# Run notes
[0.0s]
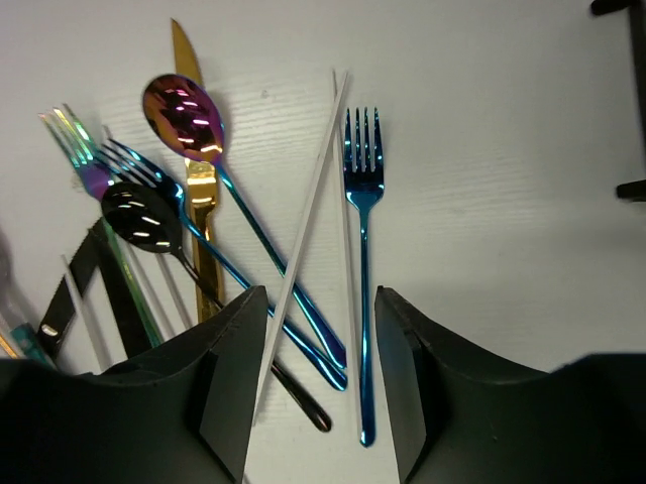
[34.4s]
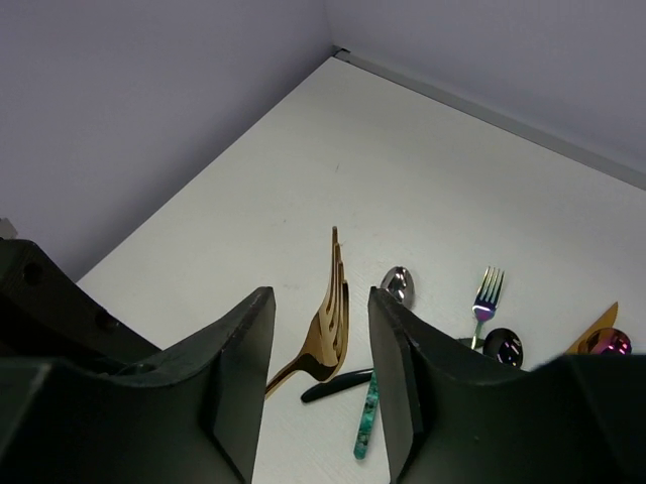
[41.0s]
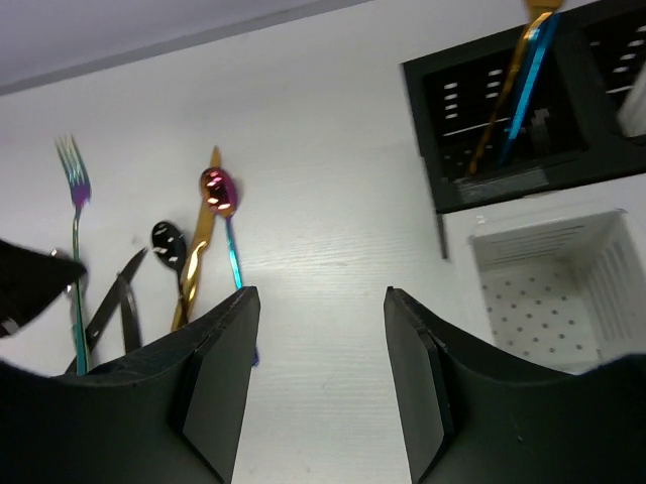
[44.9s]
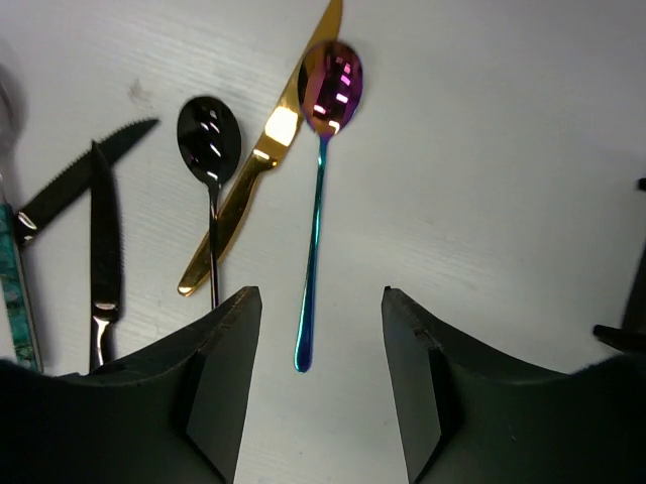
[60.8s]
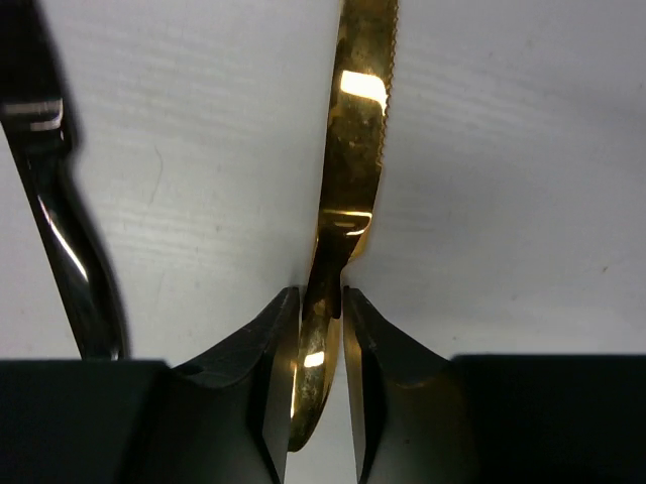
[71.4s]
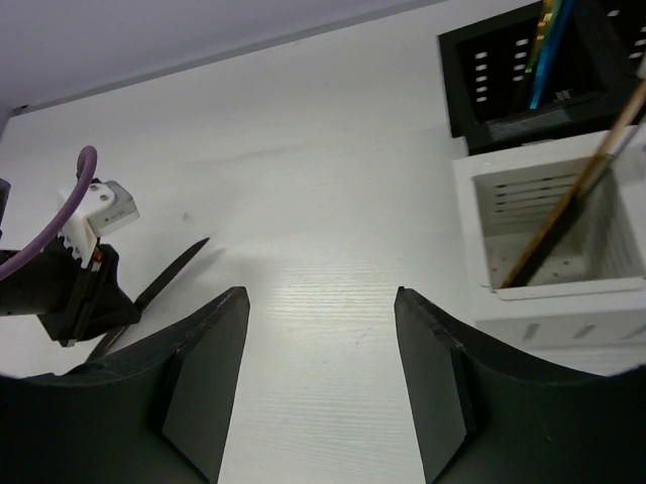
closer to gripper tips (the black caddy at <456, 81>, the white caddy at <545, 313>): The white caddy.
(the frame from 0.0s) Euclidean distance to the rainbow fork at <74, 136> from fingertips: 21.7 centimetres.
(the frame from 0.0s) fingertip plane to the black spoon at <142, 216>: 8.9 centimetres.
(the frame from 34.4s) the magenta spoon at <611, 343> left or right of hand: Right.
